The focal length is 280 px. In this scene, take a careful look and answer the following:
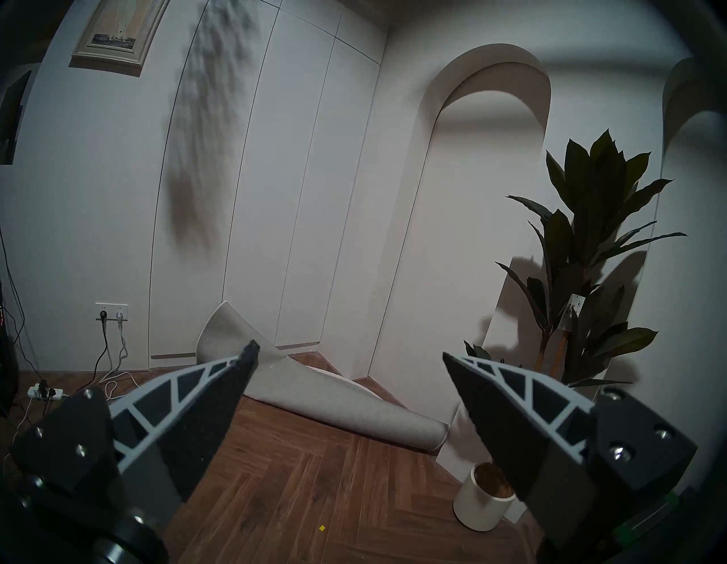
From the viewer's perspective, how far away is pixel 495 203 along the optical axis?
140.8 cm

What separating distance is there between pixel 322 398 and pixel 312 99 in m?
1.77

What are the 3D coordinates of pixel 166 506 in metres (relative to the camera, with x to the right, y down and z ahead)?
(-0.050, 0.059, 0.057)

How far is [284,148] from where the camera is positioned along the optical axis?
5.281 ft

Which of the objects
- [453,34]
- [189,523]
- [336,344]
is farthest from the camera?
[336,344]

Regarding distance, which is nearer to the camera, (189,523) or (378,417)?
(189,523)

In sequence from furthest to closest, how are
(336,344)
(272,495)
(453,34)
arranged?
(336,344), (453,34), (272,495)

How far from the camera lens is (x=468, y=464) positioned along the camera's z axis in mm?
1207

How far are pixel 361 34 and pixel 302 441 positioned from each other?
8.180 feet

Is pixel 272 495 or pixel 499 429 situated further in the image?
pixel 272 495

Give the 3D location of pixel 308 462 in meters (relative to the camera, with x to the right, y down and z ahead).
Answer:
(-0.216, 0.822, 1.168)

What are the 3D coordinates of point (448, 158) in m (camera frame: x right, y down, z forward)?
(0.564, -0.746, 1.642)

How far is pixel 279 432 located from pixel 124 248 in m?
1.22

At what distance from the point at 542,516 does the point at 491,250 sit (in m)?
1.53

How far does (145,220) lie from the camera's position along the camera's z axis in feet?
4.22

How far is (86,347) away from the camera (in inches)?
49.24

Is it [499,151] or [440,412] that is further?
[440,412]

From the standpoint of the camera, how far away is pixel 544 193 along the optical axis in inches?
42.44

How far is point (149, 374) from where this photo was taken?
145.1 centimetres

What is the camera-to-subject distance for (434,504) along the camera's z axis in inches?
42.10

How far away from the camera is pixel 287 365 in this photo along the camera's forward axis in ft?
5.45

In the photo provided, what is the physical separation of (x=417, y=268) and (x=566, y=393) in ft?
5.72

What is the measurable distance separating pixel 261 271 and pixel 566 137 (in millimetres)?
1755
